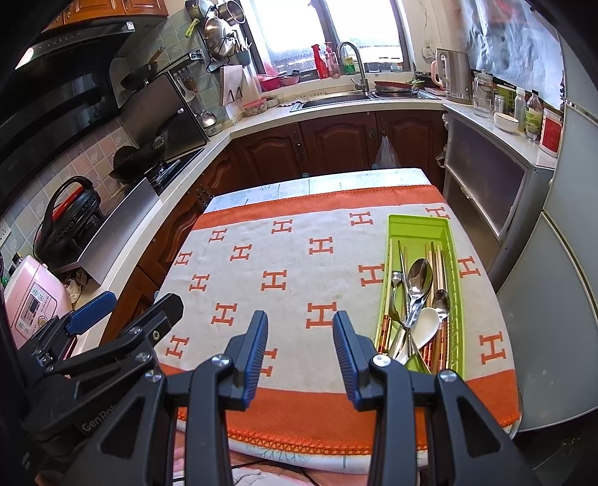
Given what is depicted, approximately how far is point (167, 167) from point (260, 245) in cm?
69.9

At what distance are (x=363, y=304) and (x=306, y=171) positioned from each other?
0.953 metres

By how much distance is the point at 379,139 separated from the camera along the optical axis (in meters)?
0.959

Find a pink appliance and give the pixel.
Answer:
(34, 298)

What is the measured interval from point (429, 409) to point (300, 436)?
0.241 metres

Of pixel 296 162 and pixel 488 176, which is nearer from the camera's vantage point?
pixel 488 176

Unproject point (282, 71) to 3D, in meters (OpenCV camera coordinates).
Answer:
(-0.123, -1.320, 1.217)

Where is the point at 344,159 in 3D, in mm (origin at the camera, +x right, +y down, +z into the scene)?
(224, -499, 1065)

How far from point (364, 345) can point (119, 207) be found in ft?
2.188

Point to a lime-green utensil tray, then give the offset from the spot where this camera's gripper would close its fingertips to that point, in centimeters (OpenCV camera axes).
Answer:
[418, 226], offset (22.0, -9.5, 25.2)

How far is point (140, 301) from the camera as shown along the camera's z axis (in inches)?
19.46

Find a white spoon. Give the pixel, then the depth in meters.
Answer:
[426, 328], 0.264 meters

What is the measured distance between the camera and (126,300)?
0.446 meters

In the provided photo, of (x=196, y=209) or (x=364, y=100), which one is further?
(x=364, y=100)

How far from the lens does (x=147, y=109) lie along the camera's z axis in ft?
2.466

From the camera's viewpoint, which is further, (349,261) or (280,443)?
(349,261)

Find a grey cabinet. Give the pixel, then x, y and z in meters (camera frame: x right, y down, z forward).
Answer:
[485, 187], at (0.710, -0.272, 0.628)

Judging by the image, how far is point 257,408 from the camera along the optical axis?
10.35 inches

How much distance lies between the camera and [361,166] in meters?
1.080

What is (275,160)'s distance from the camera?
1.101m

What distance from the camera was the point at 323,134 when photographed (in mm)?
979

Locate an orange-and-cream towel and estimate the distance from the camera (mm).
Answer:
(299,261), 430 mm
